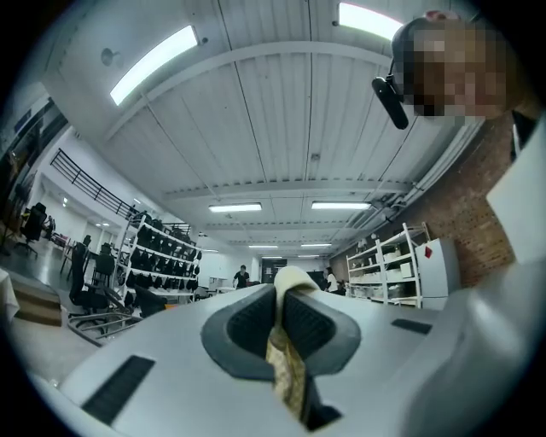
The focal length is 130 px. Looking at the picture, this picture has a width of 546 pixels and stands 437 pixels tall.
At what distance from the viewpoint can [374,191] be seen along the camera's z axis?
214.8cm

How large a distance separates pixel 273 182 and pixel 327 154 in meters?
1.083

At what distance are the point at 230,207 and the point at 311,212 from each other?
2164mm

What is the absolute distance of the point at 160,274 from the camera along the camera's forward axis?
2.039 meters

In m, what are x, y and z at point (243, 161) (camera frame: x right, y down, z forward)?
(-0.525, -0.966, 1.989)

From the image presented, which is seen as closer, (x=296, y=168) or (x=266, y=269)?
(x=296, y=168)

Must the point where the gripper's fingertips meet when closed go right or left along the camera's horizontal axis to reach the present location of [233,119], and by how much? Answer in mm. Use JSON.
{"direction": "left", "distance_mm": 541}

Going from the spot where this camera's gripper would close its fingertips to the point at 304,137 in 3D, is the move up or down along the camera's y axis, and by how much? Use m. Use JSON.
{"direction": "up", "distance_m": 1.189}

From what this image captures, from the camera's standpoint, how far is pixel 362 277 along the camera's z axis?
3.278 meters

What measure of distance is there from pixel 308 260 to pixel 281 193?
387.0 centimetres

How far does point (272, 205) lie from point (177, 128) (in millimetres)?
2488

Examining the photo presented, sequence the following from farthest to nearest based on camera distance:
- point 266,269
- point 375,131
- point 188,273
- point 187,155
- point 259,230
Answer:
point 266,269
point 259,230
point 188,273
point 187,155
point 375,131

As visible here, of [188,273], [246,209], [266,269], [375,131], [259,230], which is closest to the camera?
[375,131]

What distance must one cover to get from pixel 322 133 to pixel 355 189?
1254 mm

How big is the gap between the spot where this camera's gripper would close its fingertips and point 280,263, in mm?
5596

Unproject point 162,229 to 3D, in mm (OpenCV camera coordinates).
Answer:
(-2517, 208, 2321)

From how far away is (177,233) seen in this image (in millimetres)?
2768

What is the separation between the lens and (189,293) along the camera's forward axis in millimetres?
2816

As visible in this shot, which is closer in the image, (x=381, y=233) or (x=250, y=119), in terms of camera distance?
(x=250, y=119)

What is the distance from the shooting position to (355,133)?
1404 millimetres

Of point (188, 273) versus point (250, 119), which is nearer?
point (250, 119)

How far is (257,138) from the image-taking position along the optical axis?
1615 mm

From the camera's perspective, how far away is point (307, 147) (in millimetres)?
1705

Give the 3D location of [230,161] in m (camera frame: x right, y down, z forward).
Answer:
(-0.748, -0.980, 1.987)

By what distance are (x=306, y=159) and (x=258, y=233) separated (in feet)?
10.666

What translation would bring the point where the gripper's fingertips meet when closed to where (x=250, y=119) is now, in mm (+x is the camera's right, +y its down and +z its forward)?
(-319, -1318, 1239)

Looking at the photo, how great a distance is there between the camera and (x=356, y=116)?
3.892 feet
